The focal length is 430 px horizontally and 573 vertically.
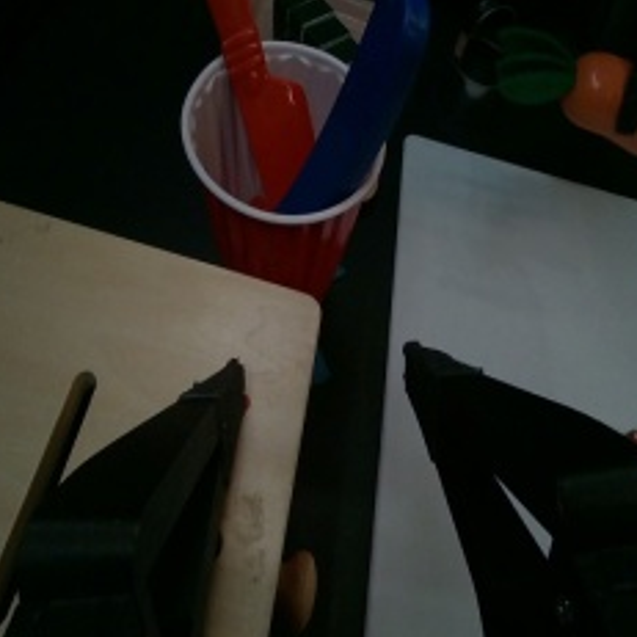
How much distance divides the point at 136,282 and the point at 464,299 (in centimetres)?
22.7

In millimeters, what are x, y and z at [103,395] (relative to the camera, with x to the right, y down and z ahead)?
(-73, 20, 145)

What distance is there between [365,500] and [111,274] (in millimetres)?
164

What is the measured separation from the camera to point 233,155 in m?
0.26

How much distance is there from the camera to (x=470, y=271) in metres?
0.32

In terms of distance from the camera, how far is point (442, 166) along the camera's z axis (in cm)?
35.8

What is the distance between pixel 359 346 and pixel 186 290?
0.484ft

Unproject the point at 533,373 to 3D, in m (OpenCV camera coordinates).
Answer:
(0.145, 0.028, 0.293)

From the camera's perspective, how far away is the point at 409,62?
0.16m

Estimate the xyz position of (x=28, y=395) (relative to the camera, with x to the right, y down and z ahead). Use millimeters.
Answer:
(-96, 19, 142)

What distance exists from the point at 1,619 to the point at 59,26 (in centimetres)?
37.5

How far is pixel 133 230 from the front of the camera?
0.973 ft

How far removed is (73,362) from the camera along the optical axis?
14.8cm

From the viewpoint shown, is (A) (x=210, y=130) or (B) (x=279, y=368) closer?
(B) (x=279, y=368)

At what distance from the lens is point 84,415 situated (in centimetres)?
14.9

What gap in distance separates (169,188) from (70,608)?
275 mm

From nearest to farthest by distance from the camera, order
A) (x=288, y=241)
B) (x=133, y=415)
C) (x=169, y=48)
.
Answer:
(x=133, y=415)
(x=288, y=241)
(x=169, y=48)

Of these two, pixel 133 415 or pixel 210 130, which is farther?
pixel 210 130

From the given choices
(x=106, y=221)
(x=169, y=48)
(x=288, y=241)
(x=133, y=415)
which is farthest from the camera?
(x=169, y=48)

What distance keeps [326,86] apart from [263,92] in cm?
3.7

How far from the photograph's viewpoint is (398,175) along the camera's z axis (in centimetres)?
35.2

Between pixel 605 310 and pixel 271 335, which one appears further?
pixel 605 310

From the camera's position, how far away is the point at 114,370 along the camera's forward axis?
14.9 cm
